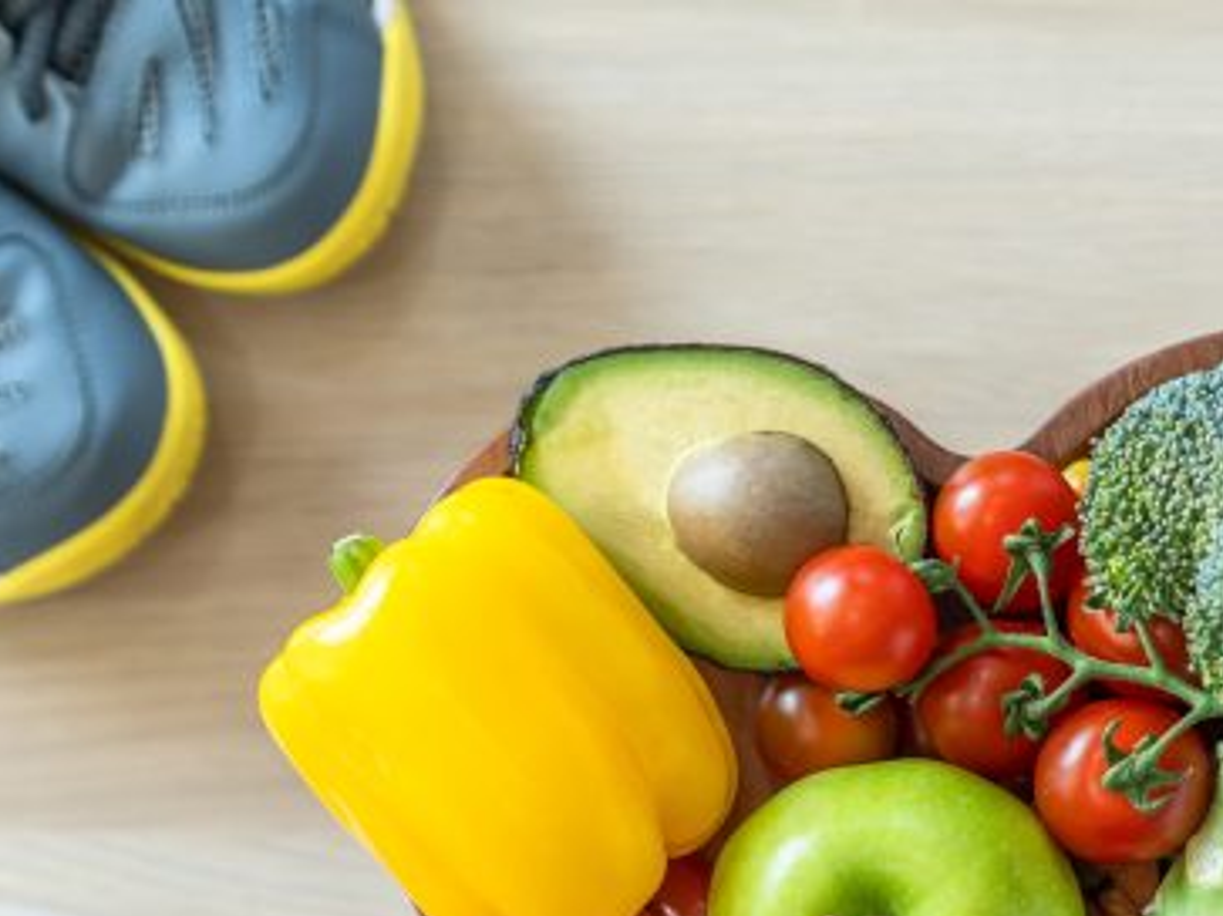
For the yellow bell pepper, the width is 2.9 in.
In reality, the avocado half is 2.4 in wide.
